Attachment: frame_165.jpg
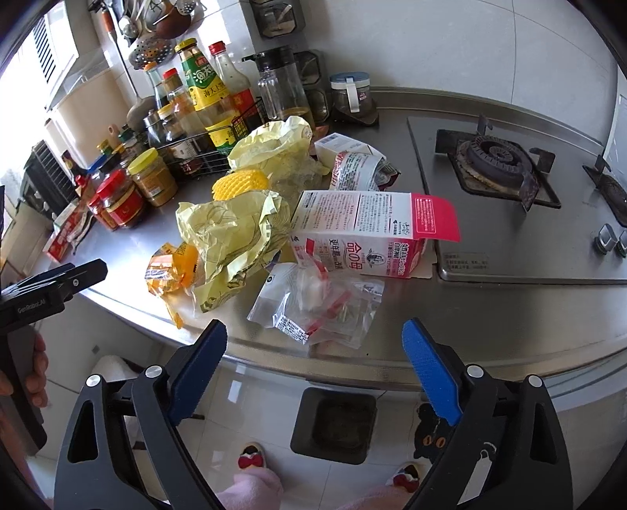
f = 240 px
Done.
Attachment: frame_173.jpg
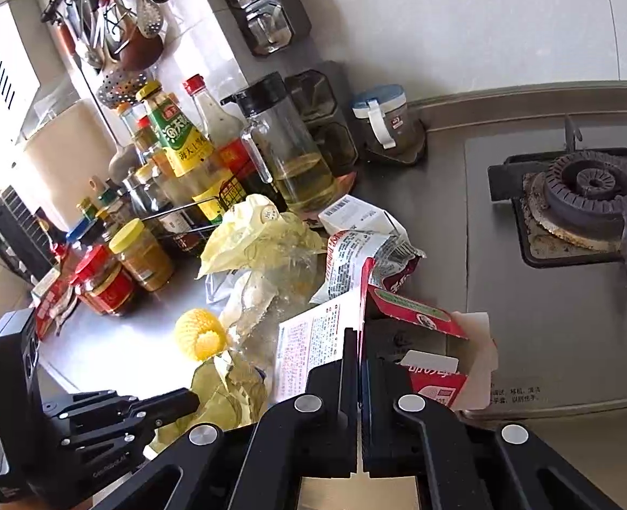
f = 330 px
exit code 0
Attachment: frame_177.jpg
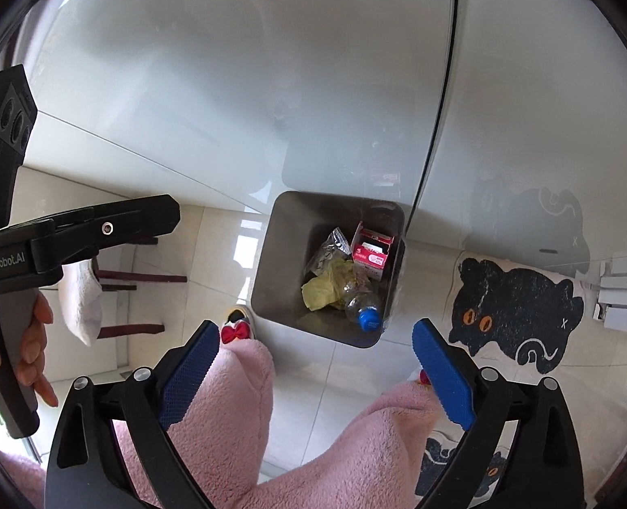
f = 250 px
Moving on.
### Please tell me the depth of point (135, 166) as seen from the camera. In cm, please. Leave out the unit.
36

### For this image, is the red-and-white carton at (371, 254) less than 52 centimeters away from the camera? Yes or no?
yes

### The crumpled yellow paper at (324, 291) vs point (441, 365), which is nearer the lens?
point (441, 365)

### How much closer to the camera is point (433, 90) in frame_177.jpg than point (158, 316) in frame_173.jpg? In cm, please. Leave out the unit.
36

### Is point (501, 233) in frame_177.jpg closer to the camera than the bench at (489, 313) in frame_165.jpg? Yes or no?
no

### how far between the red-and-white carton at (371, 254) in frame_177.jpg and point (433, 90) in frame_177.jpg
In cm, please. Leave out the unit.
33

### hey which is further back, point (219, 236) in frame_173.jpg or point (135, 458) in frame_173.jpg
point (219, 236) in frame_173.jpg

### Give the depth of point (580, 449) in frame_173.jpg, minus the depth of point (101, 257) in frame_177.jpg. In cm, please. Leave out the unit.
-70

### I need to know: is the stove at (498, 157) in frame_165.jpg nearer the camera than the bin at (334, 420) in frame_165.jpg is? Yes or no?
yes

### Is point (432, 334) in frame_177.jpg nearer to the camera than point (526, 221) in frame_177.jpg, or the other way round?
point (432, 334) in frame_177.jpg

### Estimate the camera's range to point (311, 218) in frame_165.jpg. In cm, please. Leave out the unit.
21

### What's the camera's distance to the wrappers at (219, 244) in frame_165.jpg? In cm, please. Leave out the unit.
20

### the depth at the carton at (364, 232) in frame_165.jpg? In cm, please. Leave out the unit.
19

